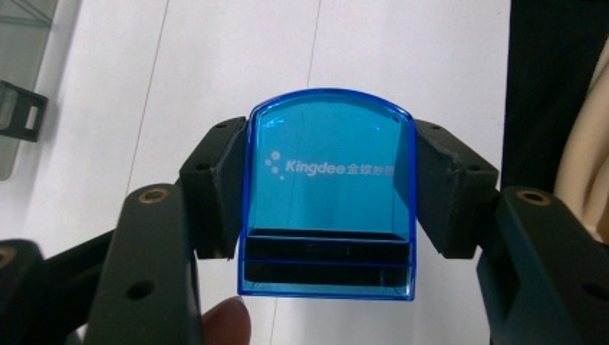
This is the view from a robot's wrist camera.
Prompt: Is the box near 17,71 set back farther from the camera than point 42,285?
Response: yes

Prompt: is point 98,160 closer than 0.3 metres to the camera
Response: yes

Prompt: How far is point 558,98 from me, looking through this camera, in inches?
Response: 6.9 inches

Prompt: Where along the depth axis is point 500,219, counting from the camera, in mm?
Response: 69 millimetres

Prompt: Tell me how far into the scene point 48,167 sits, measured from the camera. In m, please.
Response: 0.179 metres

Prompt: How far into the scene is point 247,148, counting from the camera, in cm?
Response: 8.9 centimetres

